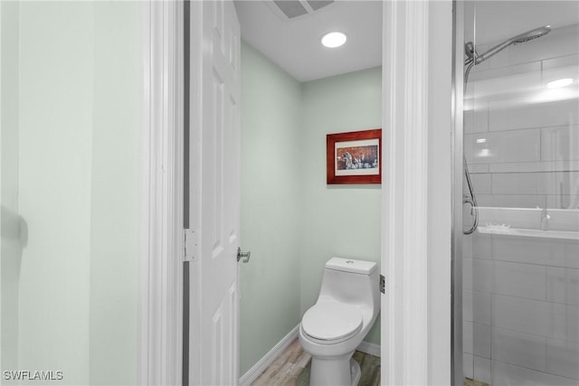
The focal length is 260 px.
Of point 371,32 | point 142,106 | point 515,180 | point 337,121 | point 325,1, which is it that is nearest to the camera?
point 515,180

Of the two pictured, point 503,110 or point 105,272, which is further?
point 105,272

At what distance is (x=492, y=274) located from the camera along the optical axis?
63cm

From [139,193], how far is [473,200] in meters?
0.85

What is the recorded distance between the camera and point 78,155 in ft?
2.49

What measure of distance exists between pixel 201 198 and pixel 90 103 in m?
0.40

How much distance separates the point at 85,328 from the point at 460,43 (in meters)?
1.22

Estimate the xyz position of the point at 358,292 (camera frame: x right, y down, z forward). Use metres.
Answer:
(0.52, 0.74, 1.97)

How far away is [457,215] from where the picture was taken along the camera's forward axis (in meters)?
0.62

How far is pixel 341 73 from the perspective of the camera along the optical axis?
223cm

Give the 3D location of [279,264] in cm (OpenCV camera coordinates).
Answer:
(-8, 57, 210)

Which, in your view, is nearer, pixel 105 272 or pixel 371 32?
pixel 105 272

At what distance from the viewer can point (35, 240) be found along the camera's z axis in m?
0.84

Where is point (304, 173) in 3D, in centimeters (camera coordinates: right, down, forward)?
(14, -18, 241)

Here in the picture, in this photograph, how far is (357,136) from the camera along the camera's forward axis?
2176 millimetres

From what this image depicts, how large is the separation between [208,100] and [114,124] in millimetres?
273

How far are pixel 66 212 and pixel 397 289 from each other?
0.95 metres

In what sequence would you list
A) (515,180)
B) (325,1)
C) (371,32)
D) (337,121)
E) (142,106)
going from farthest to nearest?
(337,121), (371,32), (325,1), (142,106), (515,180)

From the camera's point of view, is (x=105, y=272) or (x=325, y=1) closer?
(x=105, y=272)

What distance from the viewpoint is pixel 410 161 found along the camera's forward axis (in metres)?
0.62

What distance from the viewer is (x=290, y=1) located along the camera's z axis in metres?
1.36

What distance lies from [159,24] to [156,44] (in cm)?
6

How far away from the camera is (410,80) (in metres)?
0.63
